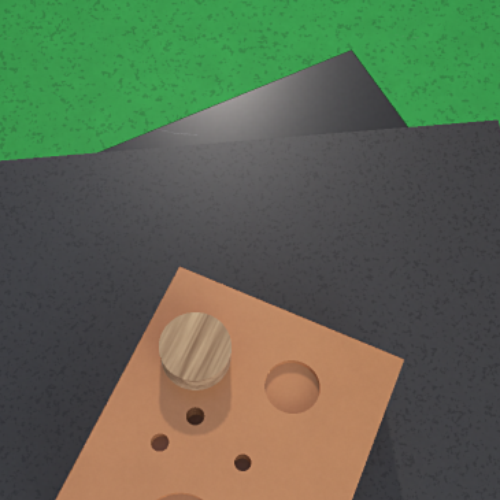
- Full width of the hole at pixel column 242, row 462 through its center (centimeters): 0.8
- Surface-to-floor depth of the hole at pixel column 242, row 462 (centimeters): 1.0
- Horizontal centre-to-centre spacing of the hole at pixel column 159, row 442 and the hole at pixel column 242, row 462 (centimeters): 4.0
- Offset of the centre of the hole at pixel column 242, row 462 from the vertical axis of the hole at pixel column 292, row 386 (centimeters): 4.5
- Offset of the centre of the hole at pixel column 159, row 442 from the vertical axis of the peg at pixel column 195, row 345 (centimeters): 4.6
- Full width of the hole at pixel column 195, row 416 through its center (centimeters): 0.9
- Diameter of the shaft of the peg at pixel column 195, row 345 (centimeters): 3.5
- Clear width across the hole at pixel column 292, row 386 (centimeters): 2.7
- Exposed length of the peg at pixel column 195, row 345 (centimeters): 1.6
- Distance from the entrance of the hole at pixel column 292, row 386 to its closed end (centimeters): 0.4
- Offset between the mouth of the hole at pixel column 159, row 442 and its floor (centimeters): 0.6
